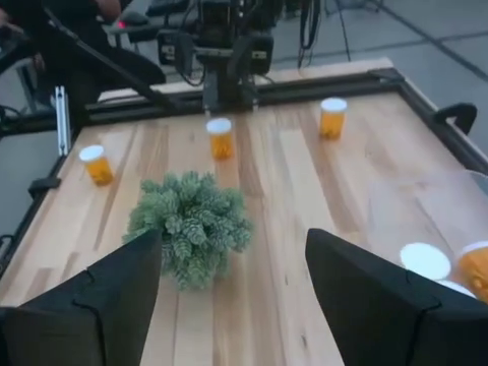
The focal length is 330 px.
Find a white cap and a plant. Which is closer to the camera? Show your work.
White cap: at (424, 259), depth ≈ 41.9 cm
Plant: at (185, 207), depth ≈ 37.6 cm
Comparison: 37.6 < 41.9
Closer to the camera: plant
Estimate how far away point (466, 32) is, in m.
2.91
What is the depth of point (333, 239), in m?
0.10
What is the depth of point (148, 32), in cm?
115.3
